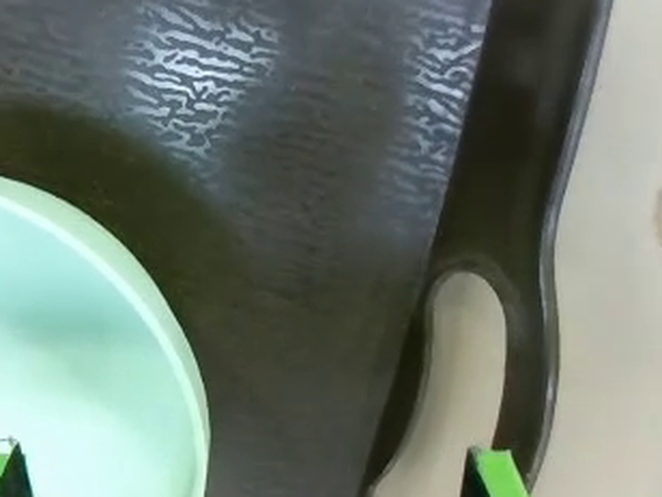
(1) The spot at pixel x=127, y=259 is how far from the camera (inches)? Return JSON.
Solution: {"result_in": 5.5}
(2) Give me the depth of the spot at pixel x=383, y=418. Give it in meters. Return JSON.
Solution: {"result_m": 0.207}
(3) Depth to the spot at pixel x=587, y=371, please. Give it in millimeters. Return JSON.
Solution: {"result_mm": 209}
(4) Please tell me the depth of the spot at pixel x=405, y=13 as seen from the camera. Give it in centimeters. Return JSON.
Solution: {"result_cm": 17.3}
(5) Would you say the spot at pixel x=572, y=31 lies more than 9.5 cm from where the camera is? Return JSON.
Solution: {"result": true}
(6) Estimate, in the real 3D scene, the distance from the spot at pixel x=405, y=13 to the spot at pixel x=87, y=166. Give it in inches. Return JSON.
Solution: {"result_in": 3.3}
